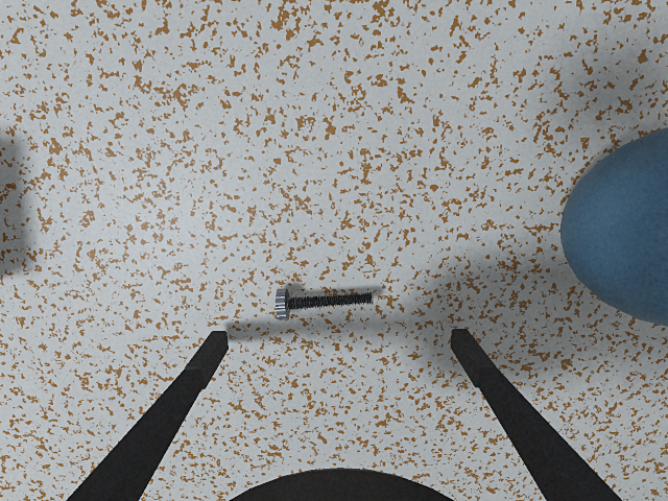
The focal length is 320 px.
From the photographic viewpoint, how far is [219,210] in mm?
143

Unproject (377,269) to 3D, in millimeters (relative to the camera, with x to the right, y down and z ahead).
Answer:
(21, 9, 150)

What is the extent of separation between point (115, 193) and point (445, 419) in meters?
0.197

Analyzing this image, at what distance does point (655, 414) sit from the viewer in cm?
16.8

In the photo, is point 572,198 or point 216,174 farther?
point 216,174

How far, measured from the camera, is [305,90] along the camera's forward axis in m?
0.131

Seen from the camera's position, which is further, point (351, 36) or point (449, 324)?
point (449, 324)

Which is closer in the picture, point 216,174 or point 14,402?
point 216,174

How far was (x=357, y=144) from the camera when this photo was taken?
13.6 cm

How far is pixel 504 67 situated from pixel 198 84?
0.413ft

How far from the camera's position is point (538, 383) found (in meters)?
0.164

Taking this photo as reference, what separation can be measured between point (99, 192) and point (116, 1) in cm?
7.7

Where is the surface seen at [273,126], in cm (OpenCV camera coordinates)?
(-2.6, -5.3, 13.5)

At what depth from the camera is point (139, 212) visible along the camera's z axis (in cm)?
14.4

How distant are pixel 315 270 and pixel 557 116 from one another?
0.124 metres

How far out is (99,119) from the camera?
0.134 metres

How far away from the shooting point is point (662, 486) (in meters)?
0.179

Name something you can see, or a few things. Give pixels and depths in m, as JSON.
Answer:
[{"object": "bolt", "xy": [313, 302], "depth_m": 0.144}]
